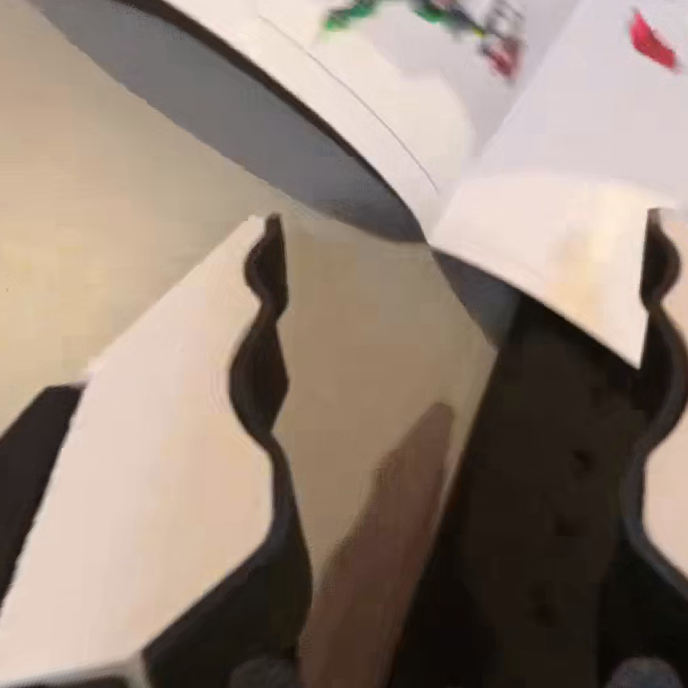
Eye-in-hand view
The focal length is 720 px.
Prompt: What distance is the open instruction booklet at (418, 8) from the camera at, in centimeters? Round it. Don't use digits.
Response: Nineteen centimetres

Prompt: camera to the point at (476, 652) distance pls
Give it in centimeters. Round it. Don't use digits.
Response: Seventeen centimetres

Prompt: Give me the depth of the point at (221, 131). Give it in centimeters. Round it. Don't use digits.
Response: Nineteen centimetres

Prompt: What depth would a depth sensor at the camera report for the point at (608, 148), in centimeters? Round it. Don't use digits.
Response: Twenty-one centimetres

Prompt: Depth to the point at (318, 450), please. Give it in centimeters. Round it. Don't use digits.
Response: Nineteen centimetres

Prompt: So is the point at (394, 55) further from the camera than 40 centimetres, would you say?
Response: No

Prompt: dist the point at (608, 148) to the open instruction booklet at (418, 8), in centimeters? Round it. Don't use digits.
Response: Seven centimetres

